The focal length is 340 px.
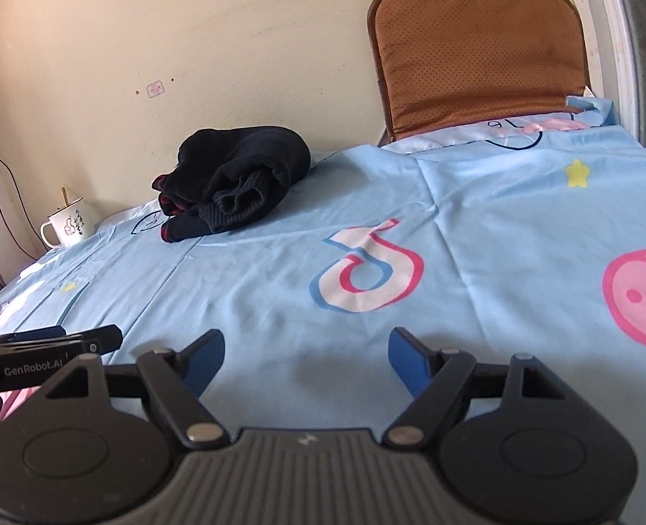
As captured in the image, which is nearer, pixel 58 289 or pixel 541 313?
pixel 541 313

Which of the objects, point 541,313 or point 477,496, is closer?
point 477,496

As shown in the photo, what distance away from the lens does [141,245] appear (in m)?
0.404

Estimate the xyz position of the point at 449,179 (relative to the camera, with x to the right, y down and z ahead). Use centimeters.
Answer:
(12.0, -7.8, 30.0)

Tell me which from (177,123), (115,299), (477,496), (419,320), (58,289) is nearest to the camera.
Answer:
(477,496)

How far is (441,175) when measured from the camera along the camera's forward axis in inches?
12.19

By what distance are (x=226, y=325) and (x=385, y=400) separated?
0.369 feet

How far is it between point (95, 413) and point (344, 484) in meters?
0.051

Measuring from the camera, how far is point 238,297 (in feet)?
0.754

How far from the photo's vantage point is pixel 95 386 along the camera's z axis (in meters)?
0.064

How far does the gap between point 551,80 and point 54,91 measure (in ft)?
2.959

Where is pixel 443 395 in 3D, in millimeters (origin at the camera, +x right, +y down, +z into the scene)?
(28, 30, 71)

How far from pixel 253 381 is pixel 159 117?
514 mm

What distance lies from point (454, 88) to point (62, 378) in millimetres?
518

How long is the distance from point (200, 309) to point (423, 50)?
43.2 centimetres

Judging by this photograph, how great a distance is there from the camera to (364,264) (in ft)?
0.726

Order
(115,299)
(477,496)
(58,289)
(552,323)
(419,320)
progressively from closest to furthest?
(477,496), (552,323), (419,320), (115,299), (58,289)

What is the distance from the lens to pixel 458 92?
42.1cm

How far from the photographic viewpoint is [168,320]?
0.228m

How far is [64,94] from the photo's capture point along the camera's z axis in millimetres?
464

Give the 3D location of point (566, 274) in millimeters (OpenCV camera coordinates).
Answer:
(136, 8, 154)

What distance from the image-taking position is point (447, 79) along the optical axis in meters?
0.412

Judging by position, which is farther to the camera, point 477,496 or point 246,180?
point 246,180
